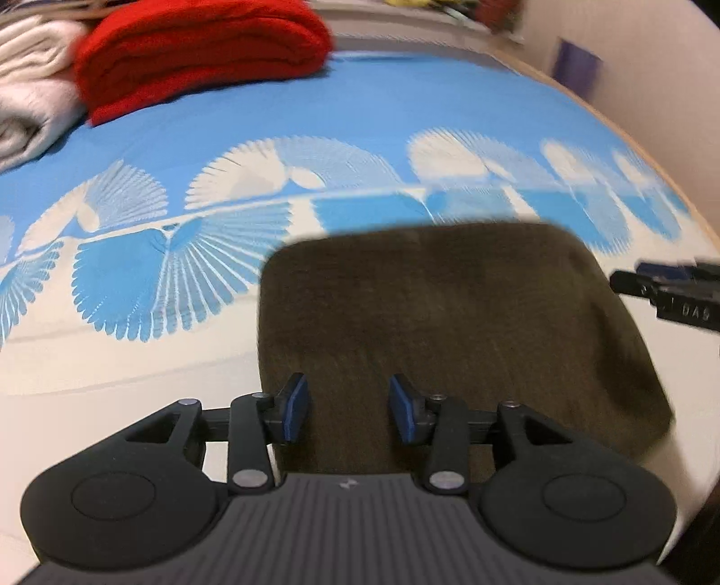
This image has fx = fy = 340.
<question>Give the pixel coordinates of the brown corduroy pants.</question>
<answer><450, 333></answer>
